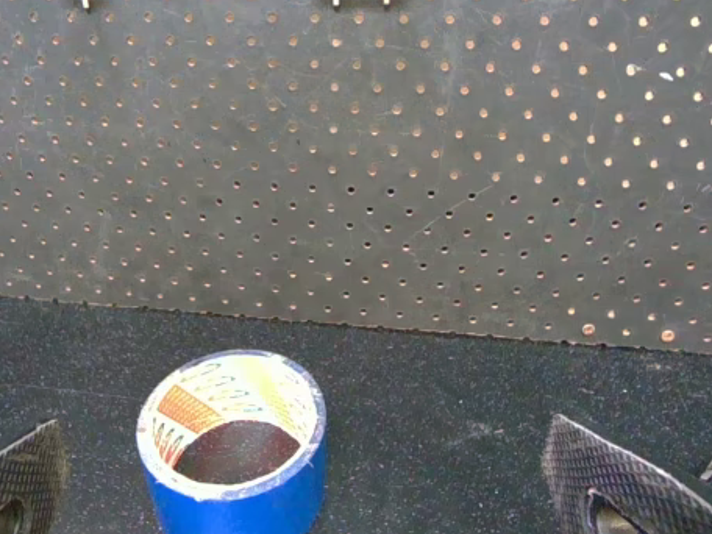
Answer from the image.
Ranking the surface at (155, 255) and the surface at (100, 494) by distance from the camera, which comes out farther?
the surface at (155, 255)
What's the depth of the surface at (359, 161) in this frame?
12.9in
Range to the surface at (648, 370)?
14.0in
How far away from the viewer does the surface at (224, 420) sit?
11.5in
